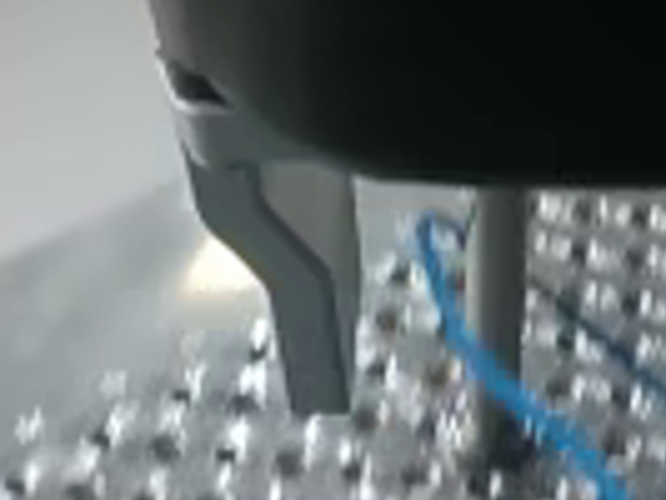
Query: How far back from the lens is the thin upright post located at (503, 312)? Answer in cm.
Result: 29.7 centimeters
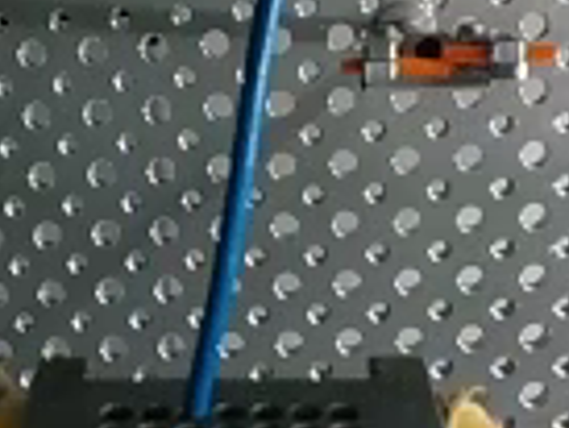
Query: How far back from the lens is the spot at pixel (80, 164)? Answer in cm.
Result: 41.0 centimeters
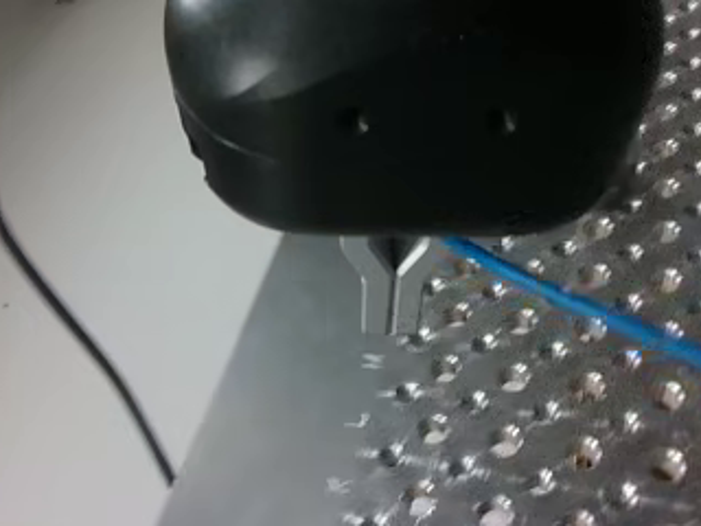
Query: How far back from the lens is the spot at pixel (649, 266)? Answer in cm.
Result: 21.2 centimeters
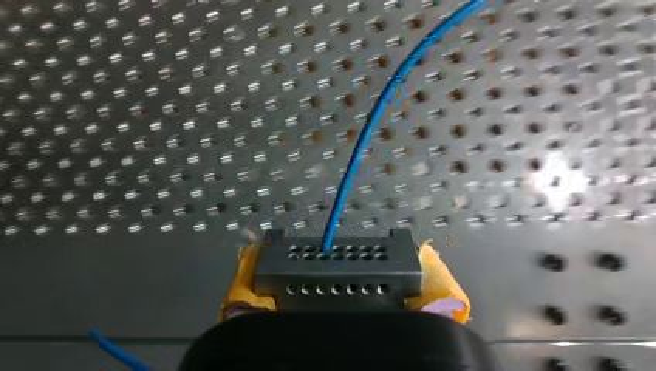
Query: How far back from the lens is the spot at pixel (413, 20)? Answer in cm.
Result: 25.4 centimeters
